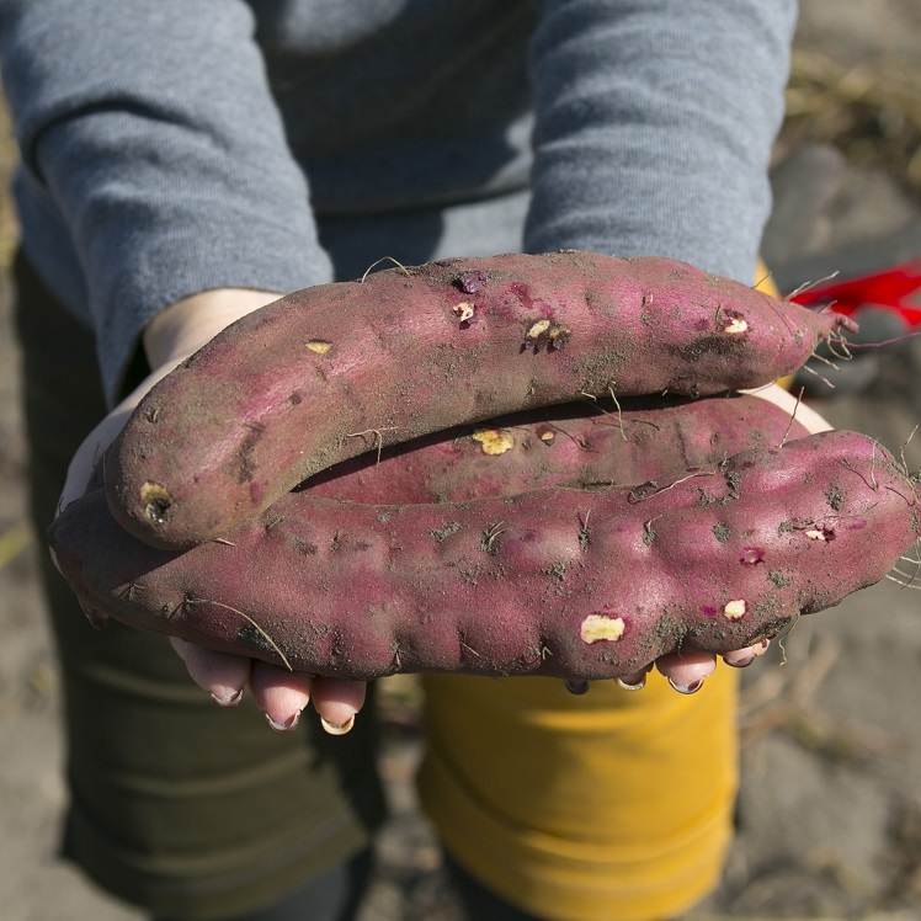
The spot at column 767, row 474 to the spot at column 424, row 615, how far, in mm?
114 millimetres
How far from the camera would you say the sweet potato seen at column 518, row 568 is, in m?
0.474 metres
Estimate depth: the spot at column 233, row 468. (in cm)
45.3 centimetres
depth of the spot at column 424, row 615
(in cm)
47.2 centimetres
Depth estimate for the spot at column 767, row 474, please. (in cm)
48.5 centimetres
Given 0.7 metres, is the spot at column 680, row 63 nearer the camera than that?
Yes
